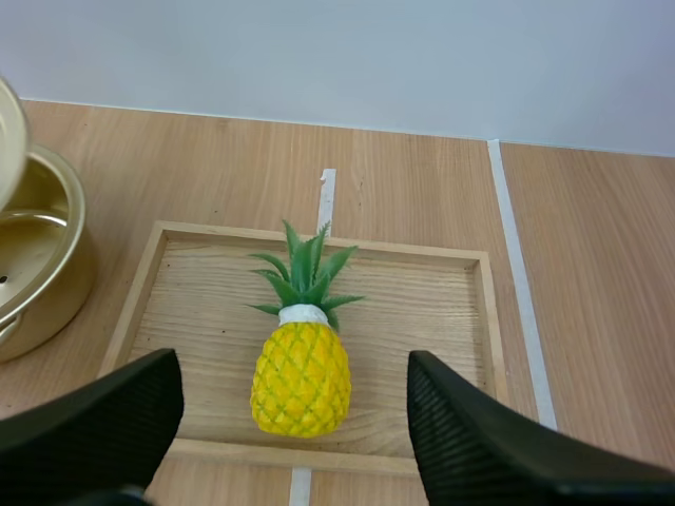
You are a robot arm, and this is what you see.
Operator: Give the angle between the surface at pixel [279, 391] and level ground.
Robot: 25 deg
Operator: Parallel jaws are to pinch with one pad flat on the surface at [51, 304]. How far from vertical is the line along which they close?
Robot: 76 deg
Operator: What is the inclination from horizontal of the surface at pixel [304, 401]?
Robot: 17 deg
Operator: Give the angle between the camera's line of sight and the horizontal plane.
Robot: 58 deg
